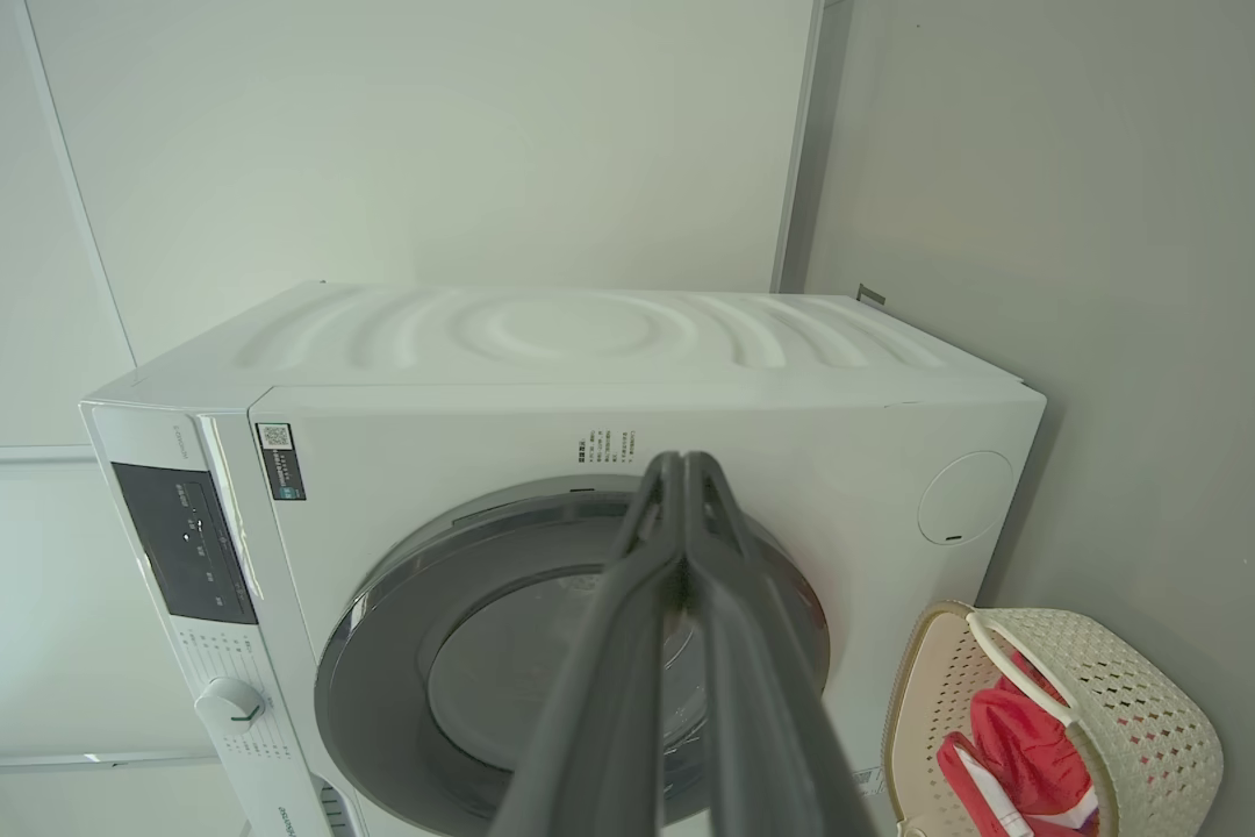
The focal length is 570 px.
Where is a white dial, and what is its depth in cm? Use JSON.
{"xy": [231, 705], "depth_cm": 42.9}
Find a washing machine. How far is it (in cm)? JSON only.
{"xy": [377, 451], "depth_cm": 36.5}
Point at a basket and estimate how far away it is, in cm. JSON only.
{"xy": [1141, 730], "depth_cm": 33.8}
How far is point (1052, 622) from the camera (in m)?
0.43
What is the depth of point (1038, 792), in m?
0.40
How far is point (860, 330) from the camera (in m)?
0.57
